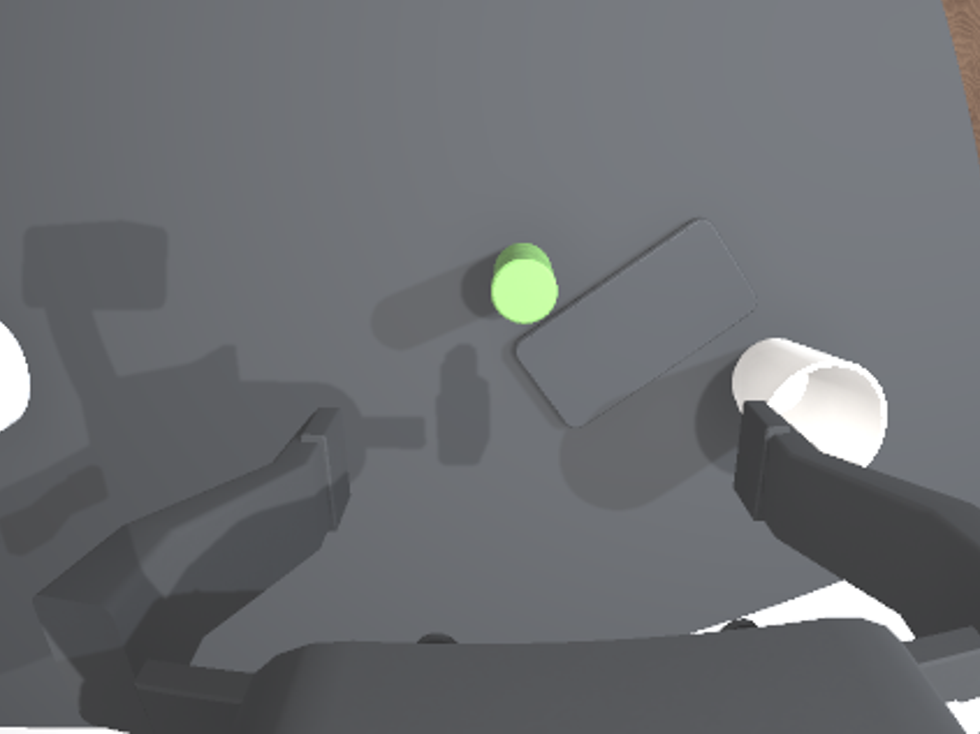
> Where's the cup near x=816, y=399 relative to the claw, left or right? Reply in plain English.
To line up with the cup near x=816, y=399, the gripper must shift right.
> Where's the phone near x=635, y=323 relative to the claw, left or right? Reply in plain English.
To line up with the phone near x=635, y=323, the gripper must shift right.
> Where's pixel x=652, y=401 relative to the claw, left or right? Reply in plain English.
To line up with pixel x=652, y=401, the gripper must shift right.
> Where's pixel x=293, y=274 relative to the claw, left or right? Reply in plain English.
To line up with pixel x=293, y=274, the gripper must shift left.
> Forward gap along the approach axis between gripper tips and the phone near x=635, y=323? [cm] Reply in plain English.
Along the gripper's pointing direction, the phone near x=635, y=323 lies ahead of the fingertips by 25.0 cm.
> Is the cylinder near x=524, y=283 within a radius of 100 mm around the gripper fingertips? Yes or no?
No
